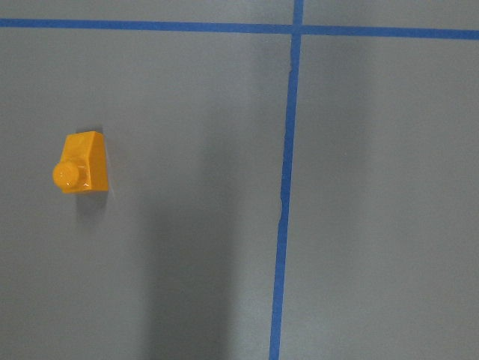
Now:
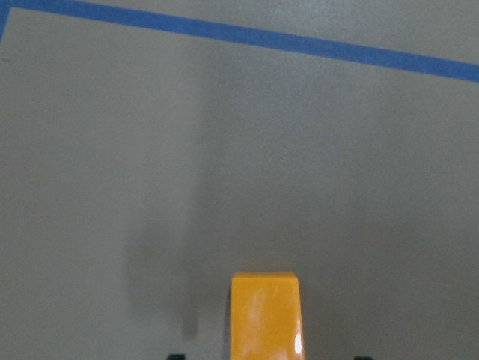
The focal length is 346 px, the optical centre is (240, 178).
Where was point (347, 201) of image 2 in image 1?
[126, 98]
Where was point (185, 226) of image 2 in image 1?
[53, 120]
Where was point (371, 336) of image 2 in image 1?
[141, 158]
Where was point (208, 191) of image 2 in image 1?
[62, 103]
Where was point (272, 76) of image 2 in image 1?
[86, 42]
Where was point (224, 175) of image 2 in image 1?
[68, 94]
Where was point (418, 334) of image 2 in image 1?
[161, 154]
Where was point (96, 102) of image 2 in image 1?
[6, 68]
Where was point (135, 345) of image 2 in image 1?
[36, 177]
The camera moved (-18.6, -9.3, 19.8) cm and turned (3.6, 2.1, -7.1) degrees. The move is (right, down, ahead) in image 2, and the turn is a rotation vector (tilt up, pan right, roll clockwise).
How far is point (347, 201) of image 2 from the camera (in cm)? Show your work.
Same point in image 1: (126, 98)
Lens distortion: small
With the camera's turn undone = (126, 98) rotated by (-3.6, -2.1, 7.1) degrees = (123, 106)
Shift in x = 123 − 347 = -224 px
Pixels from centre = 123 − 240 = -117 px
Depth = (focal length × move right − pixels from centre × move ahead) ÷ shift = (346 × (-18.6) − (-117) × 19.8) ÷ (-224) = (-6435.6 − (-2316.6)) ÷ (-224) = -4119 ÷ (-224) = 18.4 cm
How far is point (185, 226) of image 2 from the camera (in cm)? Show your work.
Same point in image 1: (53, 120)
Lens distortion: small
With the camera's turn undone = (53, 120) rotated by (-3.6, -2.1, 7.1) degrees = (46, 118)
Shift in x = 46 − 185 = -139 px
Pixels from centre = 46 − 240 = -194 px
Depth = (focal length × move right − pixels from centre × move ahead) ÷ shift = (346 × (-18.6) − (-194) × 19.8) ÷ (-139) = (-6435.6 − (-3841.2)) ÷ (-139) = -2594.4 ÷ (-139) = 18.7 cm
